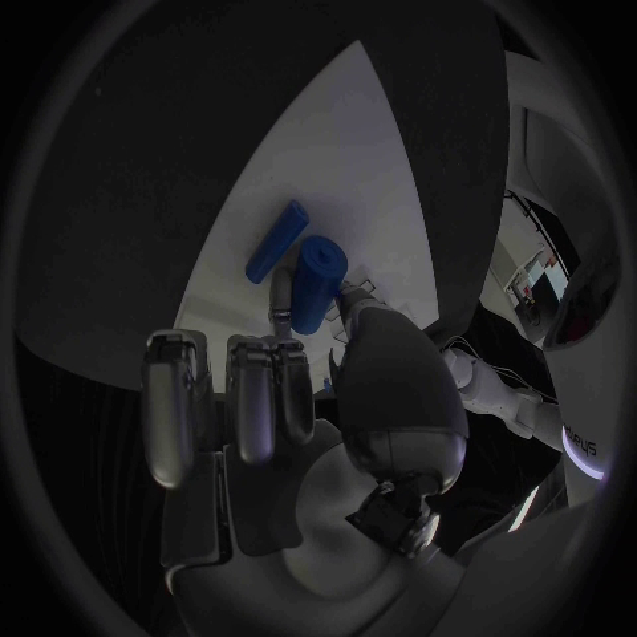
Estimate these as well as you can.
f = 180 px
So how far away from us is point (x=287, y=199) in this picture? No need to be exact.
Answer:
0.10 metres
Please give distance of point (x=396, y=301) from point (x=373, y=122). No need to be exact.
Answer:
0.18 metres
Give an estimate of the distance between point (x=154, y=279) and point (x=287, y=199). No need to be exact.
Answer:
0.11 metres
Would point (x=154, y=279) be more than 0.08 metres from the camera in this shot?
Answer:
yes
